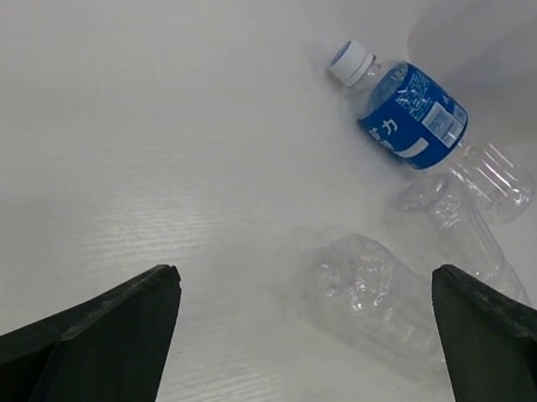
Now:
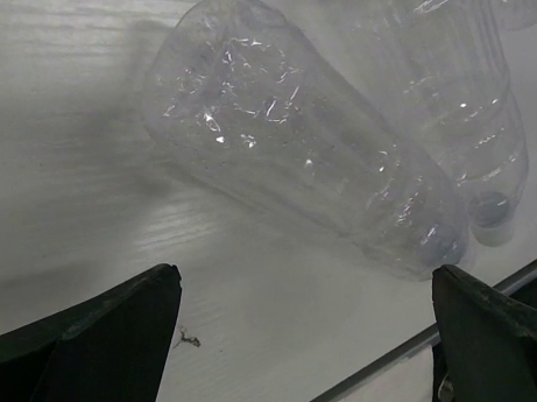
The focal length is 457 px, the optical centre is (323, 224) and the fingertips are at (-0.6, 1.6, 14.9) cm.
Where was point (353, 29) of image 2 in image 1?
[405, 238]
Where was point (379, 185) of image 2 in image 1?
[433, 330]
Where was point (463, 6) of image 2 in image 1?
[465, 222]
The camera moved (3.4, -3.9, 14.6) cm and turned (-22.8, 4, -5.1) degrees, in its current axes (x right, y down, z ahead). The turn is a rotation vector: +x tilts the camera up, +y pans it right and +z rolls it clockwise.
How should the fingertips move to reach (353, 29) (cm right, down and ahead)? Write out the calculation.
Match in image 1: (405, 238)
Lens distortion: small
With the camera's turn undone = (405, 238) rotated by (22.8, -4, 5.1) degrees = (383, 56)
Shift in x = 383 - 353 = 30 px
Pixels from centre = 383 - 323 = 60 px
Depth = (focal length * move right - pixels from centre * move ahead) / shift = (457 * 3.4 - 60 * 14.6) / 30 = (1553.8 - 876) / 30 = 677.8 / 30 = 22.6 cm
Right of the camera = (x - centre x) * depth / focal length = (353 - 323) * 22.6 / 457 = 1.5 cm
Down from the camera = (y - centre y) * depth / focal length = (29 - 224) * 22.6 / 457 = -9.6 cm
Offset = (right, down, depth) - fingertips = (1.5, -9.6, 22.6) - (-0.6, 1.6, 14.9) = (2.1, -11.2, 7.7) cm
If I closed now, would that point be between the fingertips? no
